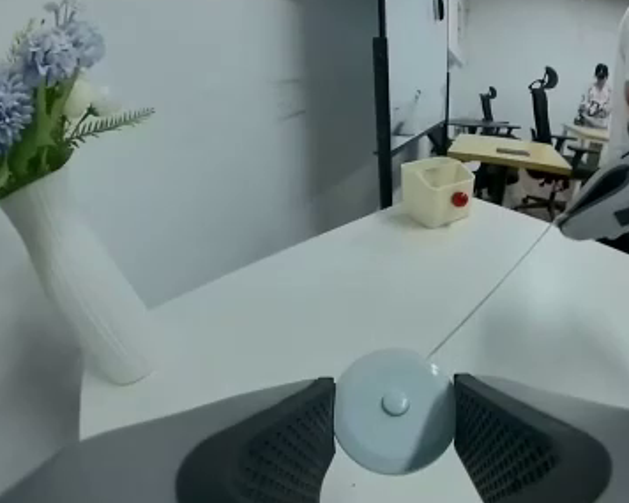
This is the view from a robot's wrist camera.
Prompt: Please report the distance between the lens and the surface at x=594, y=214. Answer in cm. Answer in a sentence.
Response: The surface at x=594, y=214 appears at a camera distance of 14.9 centimetres.

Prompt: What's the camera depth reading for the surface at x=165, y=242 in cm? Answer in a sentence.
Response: The distance between the lens and the surface at x=165, y=242 is 57.3 centimetres.

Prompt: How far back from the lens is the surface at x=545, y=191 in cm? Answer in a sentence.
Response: The surface at x=545, y=191 sits 182.6 centimetres from the camera.

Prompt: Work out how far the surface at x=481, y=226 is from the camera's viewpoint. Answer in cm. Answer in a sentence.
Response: The distance between the camera and the surface at x=481, y=226 comes out to 44.0 centimetres.

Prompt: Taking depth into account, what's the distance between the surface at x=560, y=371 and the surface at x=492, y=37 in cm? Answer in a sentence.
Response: From the surface at x=560, y=371 to the surface at x=492, y=37 it is 461.6 centimetres.

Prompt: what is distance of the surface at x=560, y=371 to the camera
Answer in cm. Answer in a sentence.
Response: From the lens, the surface at x=560, y=371 is about 18.3 centimetres away.

